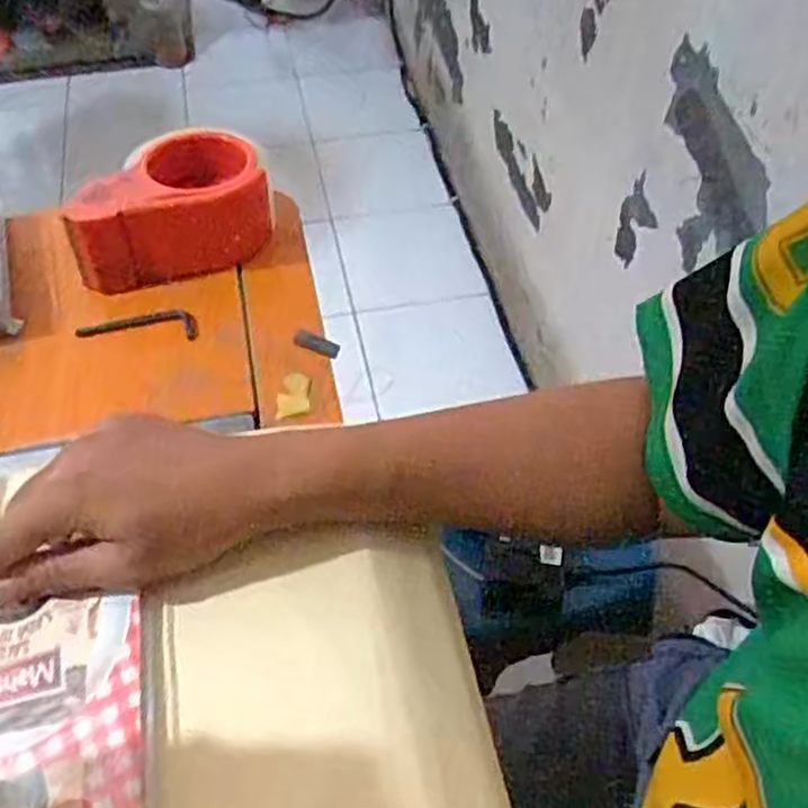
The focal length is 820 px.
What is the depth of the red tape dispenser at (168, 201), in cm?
56.6
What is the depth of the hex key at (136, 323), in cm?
54.1
